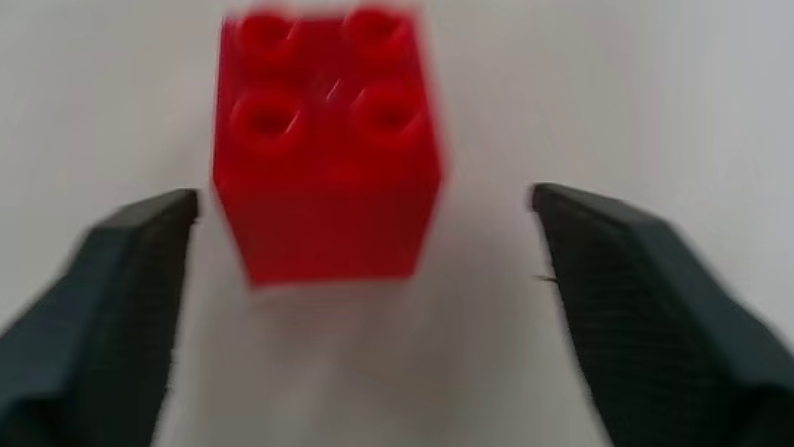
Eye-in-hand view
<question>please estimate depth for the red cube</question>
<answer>I'd estimate 93 mm.</answer>
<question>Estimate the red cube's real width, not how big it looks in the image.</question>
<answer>Looks like 35 mm.</answer>
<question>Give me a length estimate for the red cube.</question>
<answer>It comes to about 52 mm.</answer>
